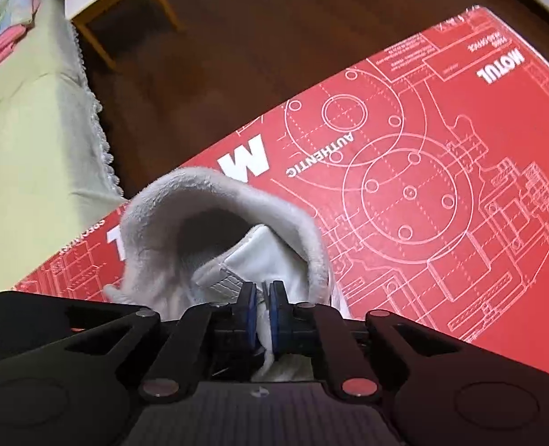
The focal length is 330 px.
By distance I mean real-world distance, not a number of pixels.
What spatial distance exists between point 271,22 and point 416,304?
4.599 ft

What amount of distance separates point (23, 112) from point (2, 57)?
1.949 ft

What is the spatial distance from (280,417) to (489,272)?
0.821 feet

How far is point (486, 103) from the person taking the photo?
269 mm

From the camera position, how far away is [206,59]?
1.263 m

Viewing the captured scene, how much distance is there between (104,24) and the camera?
1.524 meters

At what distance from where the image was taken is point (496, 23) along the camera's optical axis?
0.294 m

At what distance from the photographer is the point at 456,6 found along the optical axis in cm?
113.5

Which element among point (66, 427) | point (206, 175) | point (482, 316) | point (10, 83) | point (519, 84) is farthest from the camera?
point (10, 83)

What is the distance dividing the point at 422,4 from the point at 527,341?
1524 millimetres

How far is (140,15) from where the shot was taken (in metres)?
1.480

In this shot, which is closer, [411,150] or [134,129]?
[411,150]

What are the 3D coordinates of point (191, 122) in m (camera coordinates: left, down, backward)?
(0.302, -0.371, -1.168)

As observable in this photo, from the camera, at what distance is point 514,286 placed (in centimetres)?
22.0

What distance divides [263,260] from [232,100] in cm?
113.1

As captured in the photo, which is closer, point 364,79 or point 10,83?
point 364,79

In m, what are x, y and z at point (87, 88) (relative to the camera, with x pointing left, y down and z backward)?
(0.746, -0.536, -1.110)

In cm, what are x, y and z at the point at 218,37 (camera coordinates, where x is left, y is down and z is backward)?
(23.9, -81.0, -129.4)

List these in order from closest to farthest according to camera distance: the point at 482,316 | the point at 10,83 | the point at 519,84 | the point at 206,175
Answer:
the point at 206,175 → the point at 482,316 → the point at 519,84 → the point at 10,83

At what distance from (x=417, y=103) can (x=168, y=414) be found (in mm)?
315

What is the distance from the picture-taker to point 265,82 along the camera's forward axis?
1.163m

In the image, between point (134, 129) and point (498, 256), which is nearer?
point (498, 256)

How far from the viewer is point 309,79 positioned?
3.721 feet
